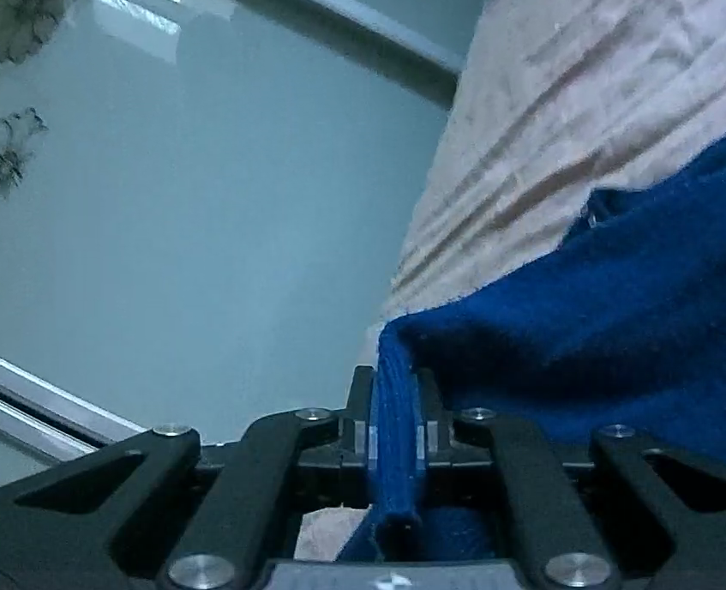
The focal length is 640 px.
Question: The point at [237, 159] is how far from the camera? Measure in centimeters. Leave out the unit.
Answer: 92.4

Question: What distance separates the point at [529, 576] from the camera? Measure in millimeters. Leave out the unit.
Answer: 58

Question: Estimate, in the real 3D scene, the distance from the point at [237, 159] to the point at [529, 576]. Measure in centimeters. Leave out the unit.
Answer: 91.8

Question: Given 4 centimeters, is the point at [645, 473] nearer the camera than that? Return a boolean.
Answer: false

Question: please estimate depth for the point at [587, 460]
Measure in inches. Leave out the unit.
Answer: 3.4

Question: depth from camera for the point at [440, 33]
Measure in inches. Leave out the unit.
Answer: 40.3

